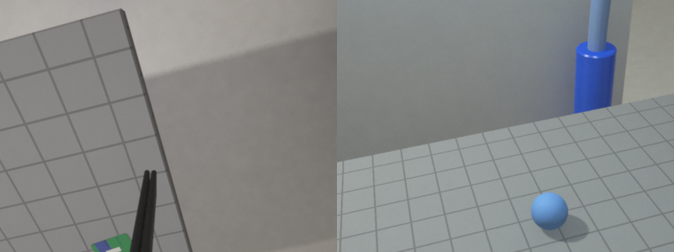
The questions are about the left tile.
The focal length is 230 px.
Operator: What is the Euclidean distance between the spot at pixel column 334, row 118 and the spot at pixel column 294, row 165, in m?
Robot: ~0.286 m
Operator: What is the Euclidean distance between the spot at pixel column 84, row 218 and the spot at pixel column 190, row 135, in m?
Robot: ~0.815 m
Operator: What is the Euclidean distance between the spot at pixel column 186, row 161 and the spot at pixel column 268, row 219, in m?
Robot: ~0.596 m
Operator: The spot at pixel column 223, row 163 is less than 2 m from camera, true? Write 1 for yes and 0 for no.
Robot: 1
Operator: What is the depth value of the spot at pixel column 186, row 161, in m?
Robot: About 1.126 m from the camera.
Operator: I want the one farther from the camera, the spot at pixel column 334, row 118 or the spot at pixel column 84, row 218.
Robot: Farther: the spot at pixel column 334, row 118
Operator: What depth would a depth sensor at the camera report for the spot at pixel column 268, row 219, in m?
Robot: Estimated at 1.270 m.
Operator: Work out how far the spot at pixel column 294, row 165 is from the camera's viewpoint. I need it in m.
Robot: 1.152 m, roughly.
